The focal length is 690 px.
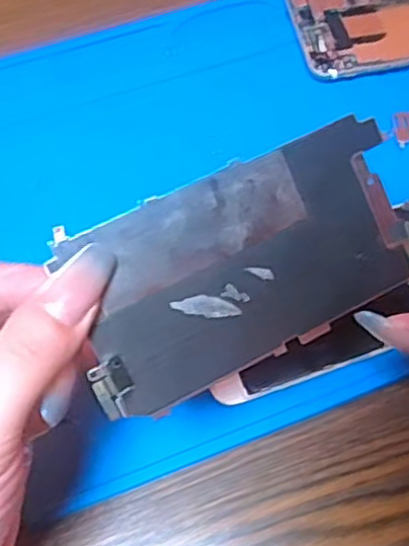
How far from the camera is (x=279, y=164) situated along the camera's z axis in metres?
0.213

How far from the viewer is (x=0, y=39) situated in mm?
380

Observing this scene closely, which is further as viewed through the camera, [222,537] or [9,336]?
[222,537]

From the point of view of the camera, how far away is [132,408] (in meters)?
0.210

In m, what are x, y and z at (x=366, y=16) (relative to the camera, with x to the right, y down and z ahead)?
(0.088, -0.139, 0.370)

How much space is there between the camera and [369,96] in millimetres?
346

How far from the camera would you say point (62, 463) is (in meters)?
0.280

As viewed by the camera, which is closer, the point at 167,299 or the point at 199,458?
the point at 167,299

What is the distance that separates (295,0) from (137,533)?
28.0 centimetres

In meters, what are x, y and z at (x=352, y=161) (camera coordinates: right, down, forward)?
(0.047, -0.035, 0.217)

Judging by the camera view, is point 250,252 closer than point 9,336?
No

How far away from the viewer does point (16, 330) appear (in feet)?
0.632

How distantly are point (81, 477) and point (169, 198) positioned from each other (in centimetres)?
13.1

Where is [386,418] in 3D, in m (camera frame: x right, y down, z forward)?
(0.075, 0.060, 0.279)

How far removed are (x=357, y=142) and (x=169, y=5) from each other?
21.1 cm

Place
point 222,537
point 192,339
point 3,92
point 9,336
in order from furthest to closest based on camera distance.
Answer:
1. point 3,92
2. point 222,537
3. point 192,339
4. point 9,336

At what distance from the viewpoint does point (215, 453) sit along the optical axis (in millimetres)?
279

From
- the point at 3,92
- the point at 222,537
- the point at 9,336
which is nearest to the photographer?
the point at 9,336

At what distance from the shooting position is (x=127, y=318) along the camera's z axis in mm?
209

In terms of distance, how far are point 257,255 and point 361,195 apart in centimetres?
3.9

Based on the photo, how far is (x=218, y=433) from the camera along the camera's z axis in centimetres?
28.2

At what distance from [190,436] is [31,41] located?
230 mm

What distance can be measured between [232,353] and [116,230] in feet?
0.167
